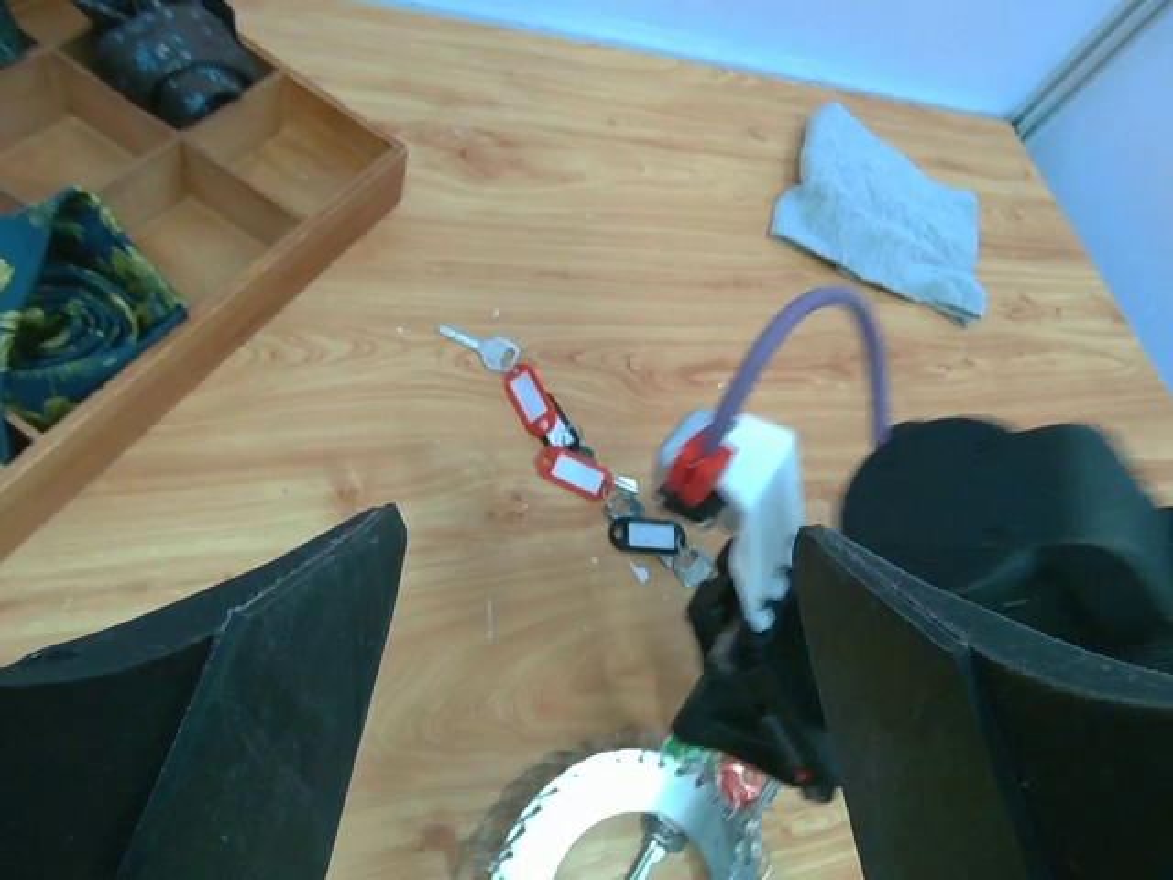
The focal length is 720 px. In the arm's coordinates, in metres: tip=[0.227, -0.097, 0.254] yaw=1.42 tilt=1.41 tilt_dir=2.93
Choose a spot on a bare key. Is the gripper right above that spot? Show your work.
Bare key: pixel (499, 352)
Where the gripper would land: (432, 719)
Offset right in the image ≈ 0.010 m
Offset up in the image ≈ 0.221 m
Image right, in the arm's axes = (cos(yaw), sin(yaw)) = (cos(1.42), sin(1.42)) = (0.150, 0.989)
Image up, in the arm's axes = (-sin(yaw), cos(yaw)) = (-0.989, 0.150)
Move = offset right * image right + offset up * image up = 0.010 * (0.150, 0.989) + 0.221 * (-0.989, 0.150) = (-0.217, 0.043) m
New position = tip + move = (0.227, -0.097) + (-0.217, 0.043) = (0.010, -0.054) m
Distance to move = sqrt((-0.217)^2 + 0.043^2) = 0.221 m
Lined up (within 0.02 m)? 0.221 >= 0.02, so no
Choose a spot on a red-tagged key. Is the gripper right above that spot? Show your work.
Red-tagged key: pixel (569, 468)
Where the gripper would land: (432, 719)
Offset right in the image ≈ 0.059 m
Offset up in the image ≈ 0.148 m
Image right, in the arm's axes = (cos(yaw), sin(yaw)) = (cos(1.42), sin(1.42)) = (0.150, 0.989)
Image up, in the arm's axes = (-sin(yaw), cos(yaw)) = (-0.989, 0.150)
Move = offset right * image right + offset up * image up = 0.059 * (0.150, 0.989) + 0.148 * (-0.989, 0.150) = (-0.138, 0.081) m
New position = tip + move = (0.227, -0.097) + (-0.138, 0.081) = (0.089, -0.016) m
Distance to move = sqrt((-0.138)^2 + 0.081^2) = 0.160 m
Lined up (within 0.02 m)? 0.160 >= 0.02, so no
